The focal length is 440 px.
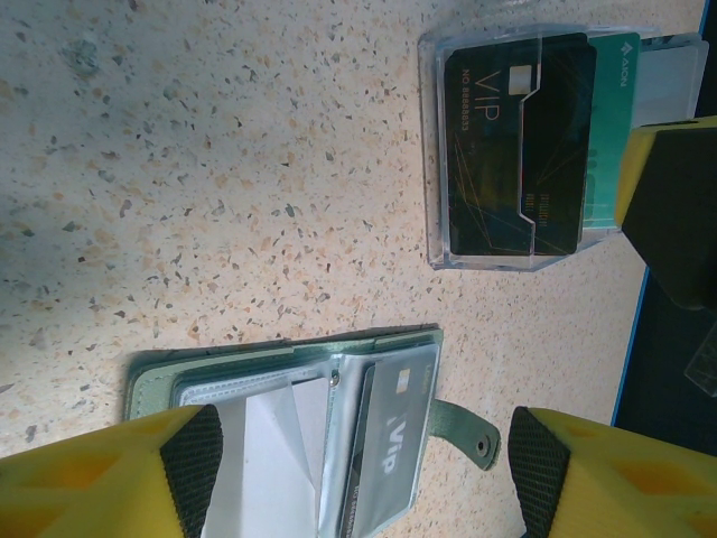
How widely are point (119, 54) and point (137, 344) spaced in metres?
0.078

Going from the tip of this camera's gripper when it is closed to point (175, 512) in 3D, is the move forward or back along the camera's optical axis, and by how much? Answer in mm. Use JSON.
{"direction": "back", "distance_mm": 20}

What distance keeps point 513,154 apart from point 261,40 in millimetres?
116

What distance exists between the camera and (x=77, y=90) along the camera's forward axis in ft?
0.343

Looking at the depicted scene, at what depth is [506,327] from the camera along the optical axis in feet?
0.984

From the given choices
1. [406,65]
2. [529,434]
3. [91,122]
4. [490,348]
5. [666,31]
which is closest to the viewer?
[529,434]

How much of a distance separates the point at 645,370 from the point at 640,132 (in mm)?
612

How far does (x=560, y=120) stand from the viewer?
0.182 metres

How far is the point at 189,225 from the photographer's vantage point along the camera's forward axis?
130 millimetres

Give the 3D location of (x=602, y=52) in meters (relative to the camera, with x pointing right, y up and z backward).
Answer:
(0.104, 0.092, -0.183)

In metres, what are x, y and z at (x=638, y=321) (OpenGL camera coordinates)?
(0.412, -0.078, -0.636)

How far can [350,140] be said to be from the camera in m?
0.169

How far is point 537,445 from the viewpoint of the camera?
8.0 cm

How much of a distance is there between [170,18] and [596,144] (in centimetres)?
17.3

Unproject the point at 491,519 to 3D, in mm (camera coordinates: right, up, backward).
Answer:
(105, -198, -341)

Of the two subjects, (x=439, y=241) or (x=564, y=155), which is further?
(x=439, y=241)

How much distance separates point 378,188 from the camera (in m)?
0.185

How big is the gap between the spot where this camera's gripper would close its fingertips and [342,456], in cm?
9.9

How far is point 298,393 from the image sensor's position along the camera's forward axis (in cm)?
15.5

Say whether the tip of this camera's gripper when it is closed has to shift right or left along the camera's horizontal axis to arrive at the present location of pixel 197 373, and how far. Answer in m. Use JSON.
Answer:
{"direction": "left", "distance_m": 0.052}

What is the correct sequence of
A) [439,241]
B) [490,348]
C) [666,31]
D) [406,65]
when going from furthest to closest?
[666,31] > [490,348] > [439,241] > [406,65]

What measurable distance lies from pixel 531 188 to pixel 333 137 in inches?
3.64

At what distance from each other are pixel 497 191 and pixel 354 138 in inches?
2.87

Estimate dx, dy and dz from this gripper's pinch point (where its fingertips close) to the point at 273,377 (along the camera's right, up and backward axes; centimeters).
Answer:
(-3.0, -0.3, -5.7)

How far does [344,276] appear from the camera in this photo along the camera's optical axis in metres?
0.180

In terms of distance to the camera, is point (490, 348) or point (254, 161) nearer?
point (254, 161)
